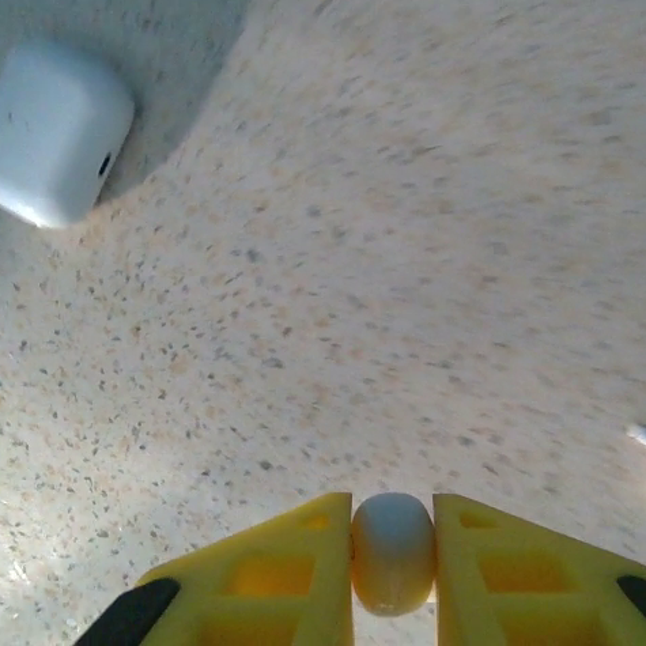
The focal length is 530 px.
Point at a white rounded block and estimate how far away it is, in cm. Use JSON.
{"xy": [48, 129], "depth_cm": 17.1}
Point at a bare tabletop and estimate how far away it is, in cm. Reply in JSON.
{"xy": [520, 225], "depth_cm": 17.4}
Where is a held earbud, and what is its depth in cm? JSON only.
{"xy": [392, 554], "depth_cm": 8.2}
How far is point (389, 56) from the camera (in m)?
0.18
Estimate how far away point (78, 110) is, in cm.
17.1
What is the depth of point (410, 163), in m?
0.18
